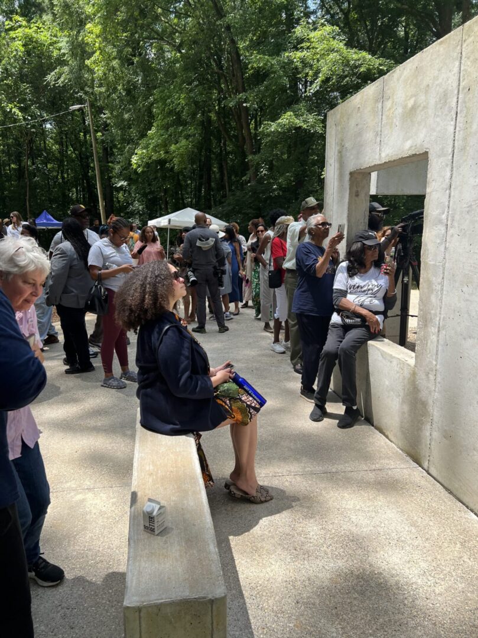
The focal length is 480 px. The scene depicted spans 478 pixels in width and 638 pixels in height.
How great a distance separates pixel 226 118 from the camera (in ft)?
77.6

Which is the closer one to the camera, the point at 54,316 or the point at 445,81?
the point at 445,81

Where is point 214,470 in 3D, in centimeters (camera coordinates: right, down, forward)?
(-18, 110, 352)

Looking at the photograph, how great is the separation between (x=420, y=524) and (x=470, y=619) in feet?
2.28

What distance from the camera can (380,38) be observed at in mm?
17219

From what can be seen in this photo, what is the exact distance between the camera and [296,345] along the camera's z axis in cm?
579

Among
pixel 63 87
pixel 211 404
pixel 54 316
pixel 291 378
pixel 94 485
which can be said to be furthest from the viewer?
pixel 63 87

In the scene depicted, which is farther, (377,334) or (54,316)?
(54,316)

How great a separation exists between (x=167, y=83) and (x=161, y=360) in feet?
66.0

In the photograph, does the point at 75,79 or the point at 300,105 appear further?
the point at 75,79

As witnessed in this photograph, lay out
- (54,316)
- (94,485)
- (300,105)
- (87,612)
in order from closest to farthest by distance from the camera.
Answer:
1. (87,612)
2. (94,485)
3. (54,316)
4. (300,105)

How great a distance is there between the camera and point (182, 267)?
7.84 meters

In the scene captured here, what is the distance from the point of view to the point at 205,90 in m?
19.4

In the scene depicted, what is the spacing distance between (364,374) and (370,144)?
78.5 inches

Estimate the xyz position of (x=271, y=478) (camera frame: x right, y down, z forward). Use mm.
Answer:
(226, 1109, 3359)

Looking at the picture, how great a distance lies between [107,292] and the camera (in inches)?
204

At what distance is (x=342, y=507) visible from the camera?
2.99m

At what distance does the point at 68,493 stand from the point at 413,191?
5882 millimetres

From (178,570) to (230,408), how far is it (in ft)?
3.55

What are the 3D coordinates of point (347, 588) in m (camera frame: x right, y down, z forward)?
(0.52, 1.28, 2.30)

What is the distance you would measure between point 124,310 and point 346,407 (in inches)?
96.5

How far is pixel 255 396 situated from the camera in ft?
9.25

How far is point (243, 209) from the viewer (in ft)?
61.5
